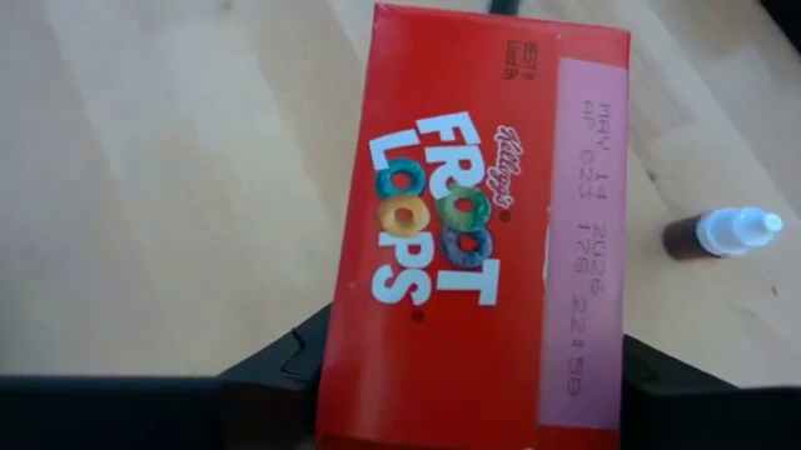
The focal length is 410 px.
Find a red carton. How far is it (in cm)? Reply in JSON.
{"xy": [473, 350], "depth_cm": 5.5}
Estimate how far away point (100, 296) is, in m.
0.197
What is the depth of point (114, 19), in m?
0.221
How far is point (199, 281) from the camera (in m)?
0.194
